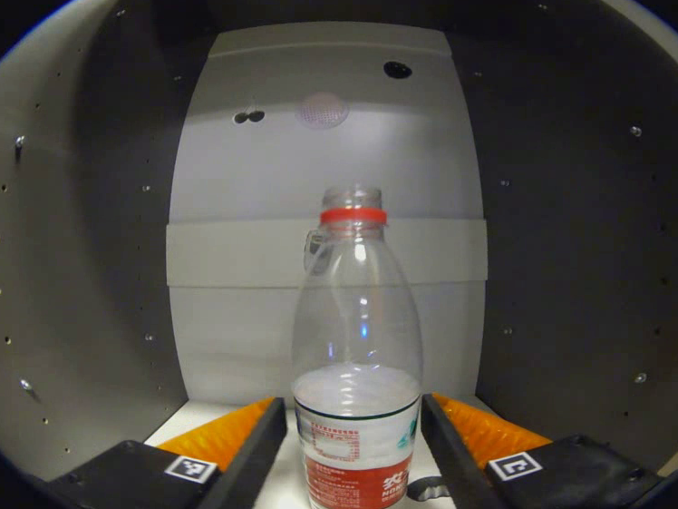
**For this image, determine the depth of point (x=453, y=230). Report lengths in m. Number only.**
0.282

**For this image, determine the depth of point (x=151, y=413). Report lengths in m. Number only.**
0.202

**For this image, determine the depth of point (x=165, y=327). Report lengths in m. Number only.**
0.264

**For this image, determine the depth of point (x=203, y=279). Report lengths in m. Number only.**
0.270

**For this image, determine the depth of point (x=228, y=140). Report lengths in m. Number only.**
0.285

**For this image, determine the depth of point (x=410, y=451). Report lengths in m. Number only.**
0.117

